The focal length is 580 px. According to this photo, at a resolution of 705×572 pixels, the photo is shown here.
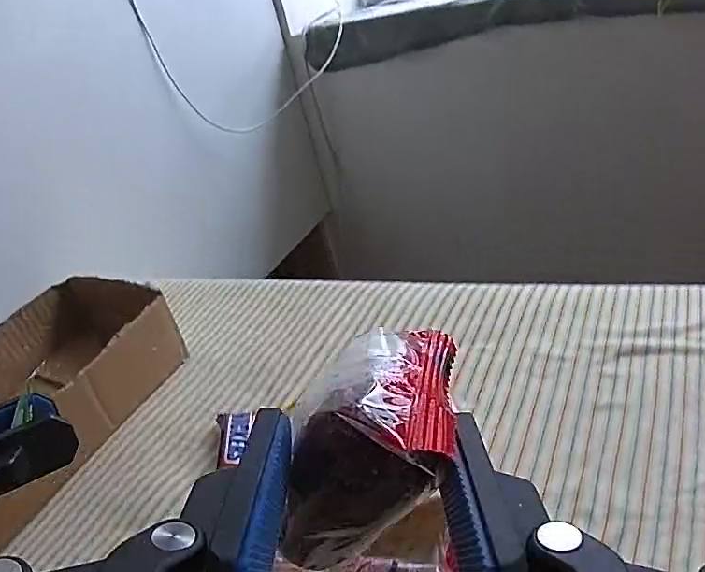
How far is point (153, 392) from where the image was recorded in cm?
43.7

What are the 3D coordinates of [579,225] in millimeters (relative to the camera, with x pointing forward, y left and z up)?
(804, -335, 89)

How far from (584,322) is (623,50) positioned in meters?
0.466

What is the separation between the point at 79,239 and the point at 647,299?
0.542 metres

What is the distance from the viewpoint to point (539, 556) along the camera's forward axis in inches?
2.91

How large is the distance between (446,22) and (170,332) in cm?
57.3

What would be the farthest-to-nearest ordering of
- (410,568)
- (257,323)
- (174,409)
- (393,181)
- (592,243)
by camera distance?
(393,181) → (592,243) → (257,323) → (174,409) → (410,568)

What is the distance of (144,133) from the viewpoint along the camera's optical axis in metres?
0.636

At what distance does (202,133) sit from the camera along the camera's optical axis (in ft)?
2.375

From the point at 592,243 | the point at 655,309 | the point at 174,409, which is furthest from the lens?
the point at 592,243

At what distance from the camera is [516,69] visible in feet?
2.401

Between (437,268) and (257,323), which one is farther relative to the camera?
(437,268)

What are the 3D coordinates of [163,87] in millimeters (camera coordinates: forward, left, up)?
(653, 233, 244)

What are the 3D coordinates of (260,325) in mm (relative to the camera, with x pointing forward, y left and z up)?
(490, 79, -34)

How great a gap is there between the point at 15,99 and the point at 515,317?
50.1cm

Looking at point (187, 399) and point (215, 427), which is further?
point (187, 399)

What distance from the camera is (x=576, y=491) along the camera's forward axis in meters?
0.272

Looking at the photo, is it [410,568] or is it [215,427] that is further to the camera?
[215,427]

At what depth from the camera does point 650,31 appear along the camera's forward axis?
62.0 cm

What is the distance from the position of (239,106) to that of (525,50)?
16.06 inches

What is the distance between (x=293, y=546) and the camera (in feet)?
0.374

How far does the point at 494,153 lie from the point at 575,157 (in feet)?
0.396

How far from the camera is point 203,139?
725mm
